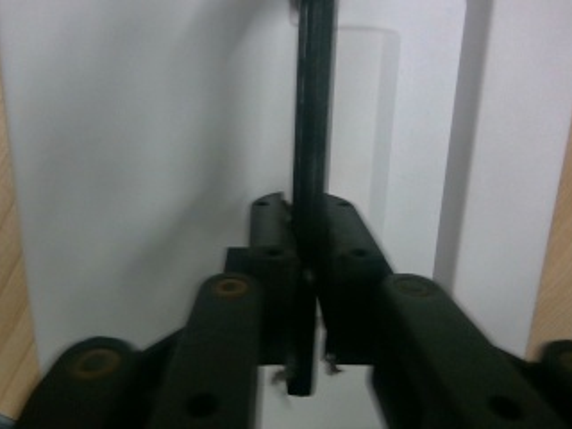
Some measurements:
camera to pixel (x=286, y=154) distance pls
Pixel (x=286, y=154) sits about 0.111 metres away.
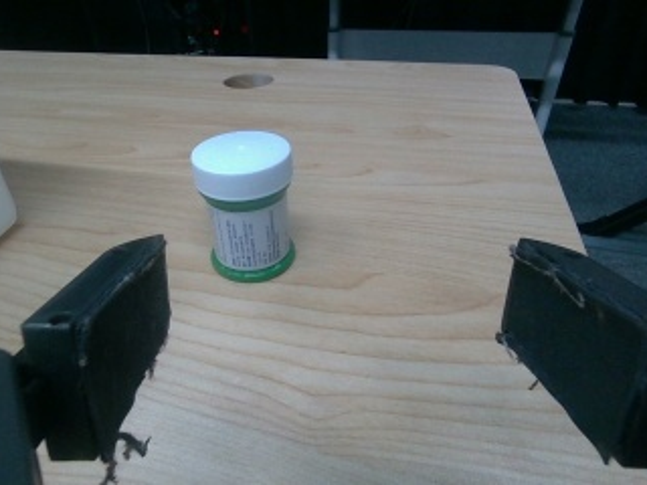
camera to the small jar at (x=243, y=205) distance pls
The small jar at (x=243, y=205) sits about 0.167 metres away.
